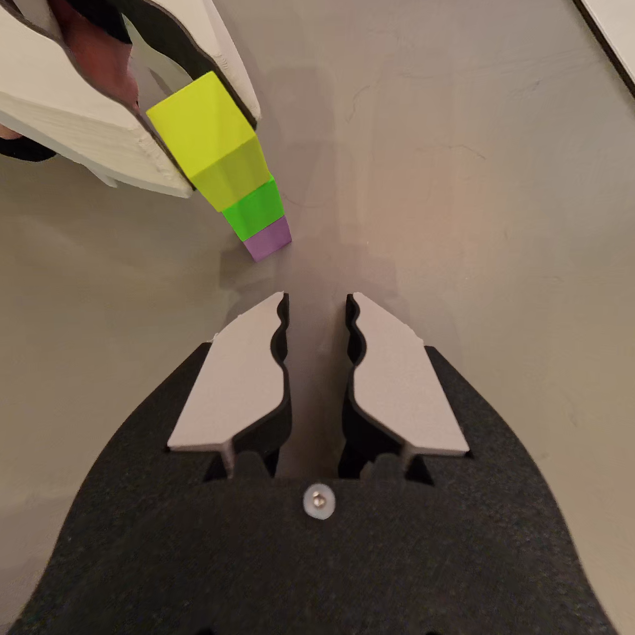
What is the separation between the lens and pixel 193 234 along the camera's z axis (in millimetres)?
161

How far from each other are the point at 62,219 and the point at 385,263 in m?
0.20

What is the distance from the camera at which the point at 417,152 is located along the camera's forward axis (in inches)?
6.56

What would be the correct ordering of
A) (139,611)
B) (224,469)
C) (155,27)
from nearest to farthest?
(139,611), (224,469), (155,27)

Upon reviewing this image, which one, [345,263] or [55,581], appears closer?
[55,581]

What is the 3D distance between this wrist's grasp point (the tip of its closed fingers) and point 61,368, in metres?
0.15

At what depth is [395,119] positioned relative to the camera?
172mm

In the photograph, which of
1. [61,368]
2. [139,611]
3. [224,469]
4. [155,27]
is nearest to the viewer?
[139,611]

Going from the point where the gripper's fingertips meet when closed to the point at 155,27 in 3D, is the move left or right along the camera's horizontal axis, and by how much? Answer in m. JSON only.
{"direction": "left", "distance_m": 0.053}

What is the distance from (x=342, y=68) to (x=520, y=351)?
0.21 metres

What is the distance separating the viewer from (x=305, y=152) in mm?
170

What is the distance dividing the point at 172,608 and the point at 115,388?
137 mm

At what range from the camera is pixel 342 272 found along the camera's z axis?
152 mm

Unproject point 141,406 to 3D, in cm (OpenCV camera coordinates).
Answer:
(-4.6, 2.4, 7.0)

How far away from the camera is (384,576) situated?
1.61 inches

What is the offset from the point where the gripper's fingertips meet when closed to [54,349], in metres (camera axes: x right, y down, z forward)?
(-0.148, 0.028, 0.006)

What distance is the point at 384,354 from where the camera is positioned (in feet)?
0.29

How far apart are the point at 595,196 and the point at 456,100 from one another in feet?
0.34

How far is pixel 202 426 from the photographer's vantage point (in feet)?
0.22

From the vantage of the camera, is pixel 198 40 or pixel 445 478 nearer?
pixel 445 478

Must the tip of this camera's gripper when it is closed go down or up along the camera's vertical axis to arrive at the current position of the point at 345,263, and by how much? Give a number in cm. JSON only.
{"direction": "up", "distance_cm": 2.1}

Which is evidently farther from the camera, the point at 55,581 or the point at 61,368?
the point at 61,368

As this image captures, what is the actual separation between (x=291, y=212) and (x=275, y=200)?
0.05m

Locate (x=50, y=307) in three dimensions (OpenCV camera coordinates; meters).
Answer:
(-0.154, -0.006, 0.154)

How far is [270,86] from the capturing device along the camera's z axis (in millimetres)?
182

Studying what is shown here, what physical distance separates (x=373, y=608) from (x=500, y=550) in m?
0.02

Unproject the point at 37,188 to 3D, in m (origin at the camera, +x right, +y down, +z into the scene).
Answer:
(-0.180, -0.083, 0.171)
